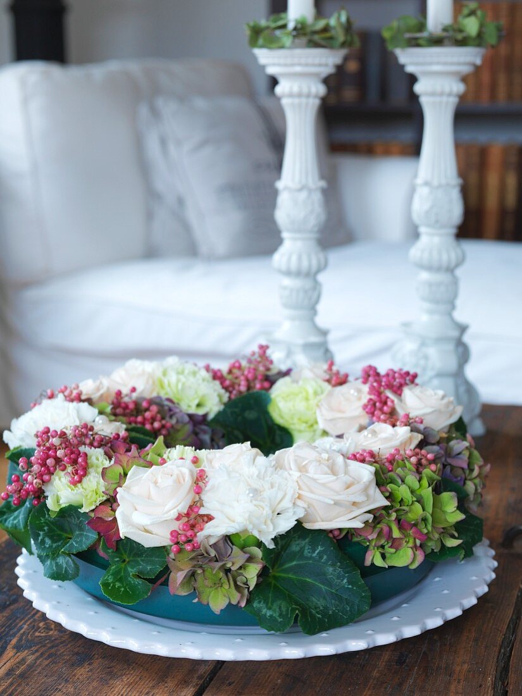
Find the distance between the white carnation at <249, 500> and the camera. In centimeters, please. Somewhere near 111.3 centimeters.
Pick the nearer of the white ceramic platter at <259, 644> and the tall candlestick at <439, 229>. Should be the white ceramic platter.
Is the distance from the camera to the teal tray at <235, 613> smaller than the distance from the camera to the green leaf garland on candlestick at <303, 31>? Yes
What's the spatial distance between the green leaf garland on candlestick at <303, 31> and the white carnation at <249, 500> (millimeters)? roughly 725 millimeters
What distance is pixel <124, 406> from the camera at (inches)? About 52.3 inches.
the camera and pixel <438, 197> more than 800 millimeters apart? Yes
